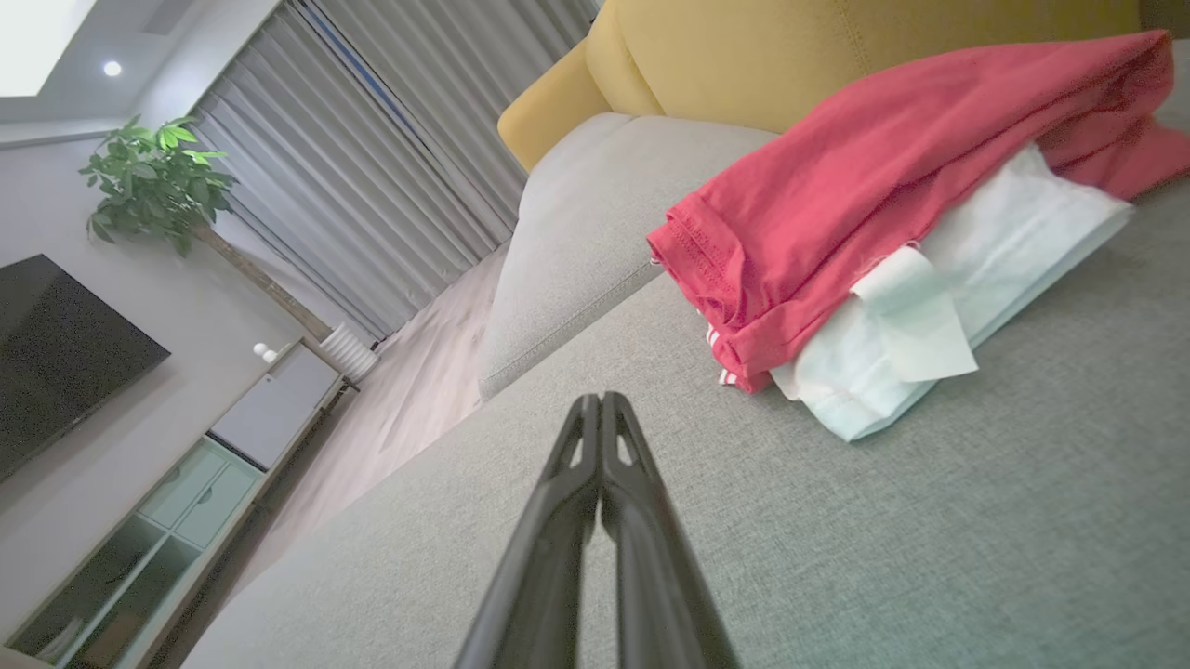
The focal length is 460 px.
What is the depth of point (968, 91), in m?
0.199
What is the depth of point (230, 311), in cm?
289.1
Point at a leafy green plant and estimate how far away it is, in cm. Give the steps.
Location: (154, 182)
Opposite edges: (103, 239), (194, 148)
Size in the image = sqrt((194 - 103)^2 + (239 - 148)^2) = 129 px
Actual size ≈ 72.2 cm
Depth = focal length * actual size / size in the image = 460 * 72.2 / 129 = 257.5 cm
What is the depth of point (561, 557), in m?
0.066
